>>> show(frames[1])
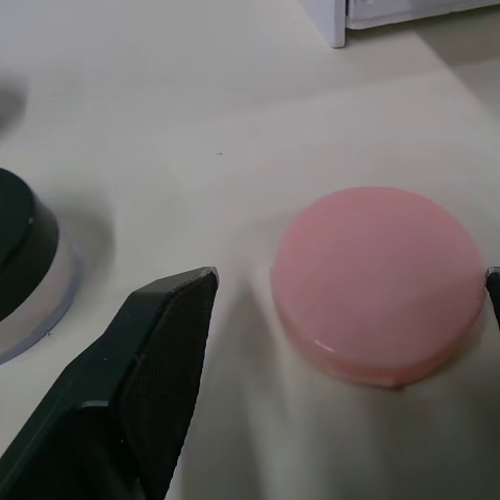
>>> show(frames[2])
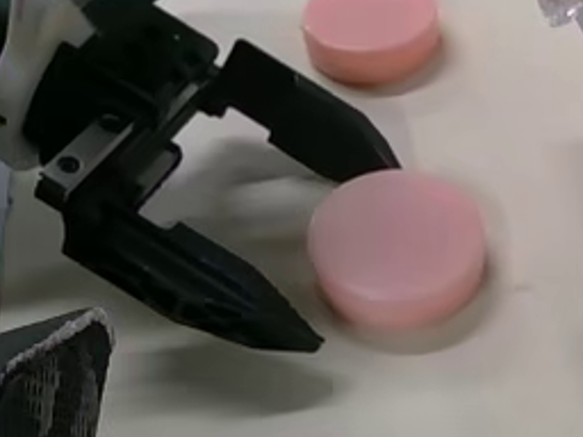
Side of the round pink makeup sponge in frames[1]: right.
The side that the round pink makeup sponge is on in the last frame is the right.
